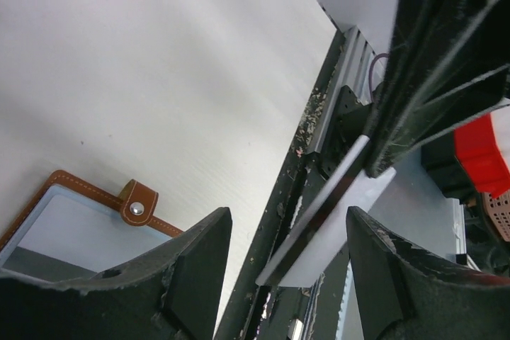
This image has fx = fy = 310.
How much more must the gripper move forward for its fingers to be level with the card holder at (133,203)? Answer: That'd be 37 mm.
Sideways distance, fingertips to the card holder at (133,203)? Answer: About 108 mm left.
